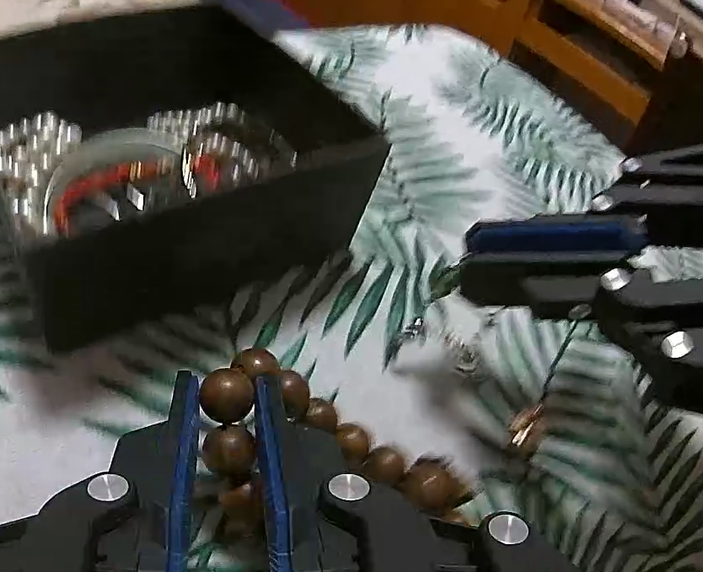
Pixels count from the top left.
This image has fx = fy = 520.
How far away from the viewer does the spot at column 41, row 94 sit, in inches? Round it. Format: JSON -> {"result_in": 7}
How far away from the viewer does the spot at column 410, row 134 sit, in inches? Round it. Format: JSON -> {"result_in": 11}
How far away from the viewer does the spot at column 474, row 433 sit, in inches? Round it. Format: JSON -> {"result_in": 7}
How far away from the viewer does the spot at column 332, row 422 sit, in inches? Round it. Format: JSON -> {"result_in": 6}
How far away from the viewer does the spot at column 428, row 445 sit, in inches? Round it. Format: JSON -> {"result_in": 7}
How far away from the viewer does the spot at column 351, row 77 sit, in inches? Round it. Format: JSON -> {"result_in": 12}
